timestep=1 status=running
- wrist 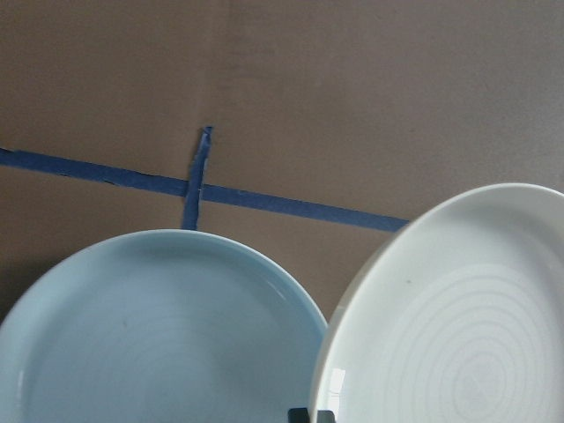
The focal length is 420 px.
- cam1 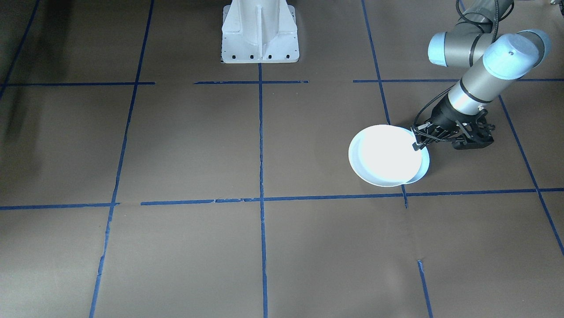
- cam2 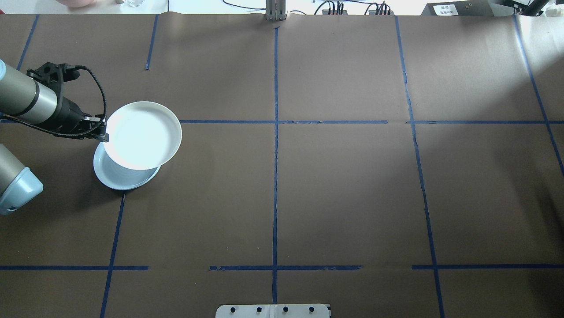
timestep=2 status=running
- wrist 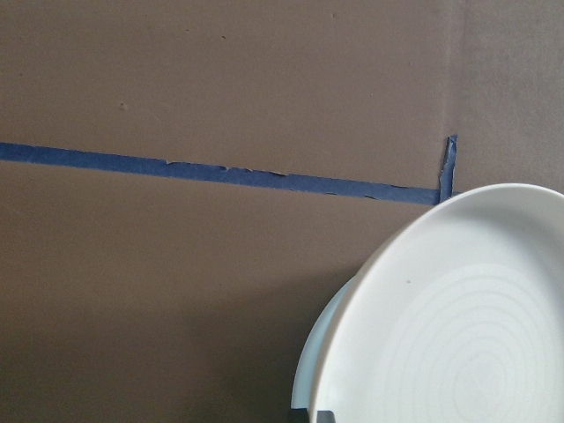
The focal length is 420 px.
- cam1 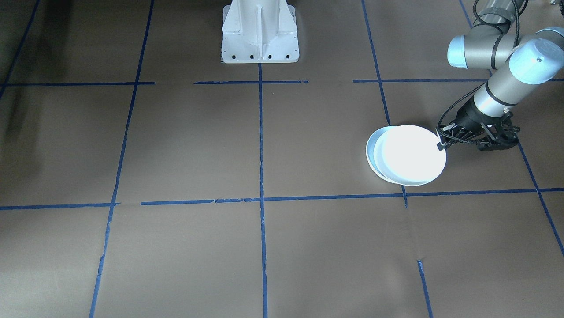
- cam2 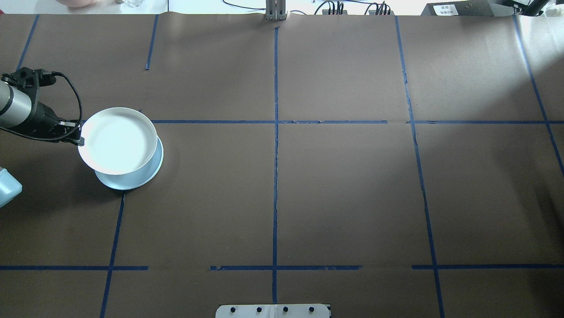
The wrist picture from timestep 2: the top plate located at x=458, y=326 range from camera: 18.2 cm.
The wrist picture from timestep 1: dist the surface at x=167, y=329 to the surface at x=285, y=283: 6.6 cm.
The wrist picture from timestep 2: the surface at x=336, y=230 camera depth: 24.1 cm.
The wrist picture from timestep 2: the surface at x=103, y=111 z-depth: 23.0 cm.
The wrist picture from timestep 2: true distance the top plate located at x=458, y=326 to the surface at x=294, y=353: 9.2 cm.
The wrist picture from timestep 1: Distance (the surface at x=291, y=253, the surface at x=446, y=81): 15.6 cm.
